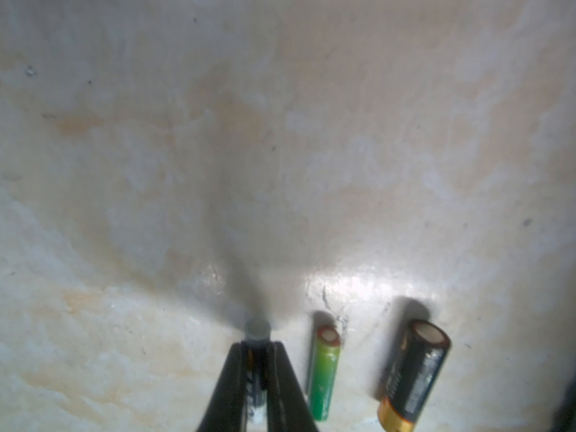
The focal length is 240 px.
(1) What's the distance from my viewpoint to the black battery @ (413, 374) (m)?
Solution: 0.097m
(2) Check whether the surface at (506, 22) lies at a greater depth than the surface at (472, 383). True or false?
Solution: false
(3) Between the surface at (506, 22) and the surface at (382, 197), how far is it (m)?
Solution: 0.051m
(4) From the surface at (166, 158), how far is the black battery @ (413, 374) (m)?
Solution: 0.117m
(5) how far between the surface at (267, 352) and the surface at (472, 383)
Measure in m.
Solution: 0.095m
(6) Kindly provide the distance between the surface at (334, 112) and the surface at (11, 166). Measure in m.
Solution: 0.117m
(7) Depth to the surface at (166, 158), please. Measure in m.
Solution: 0.080m
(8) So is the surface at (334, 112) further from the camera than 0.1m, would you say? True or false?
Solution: false
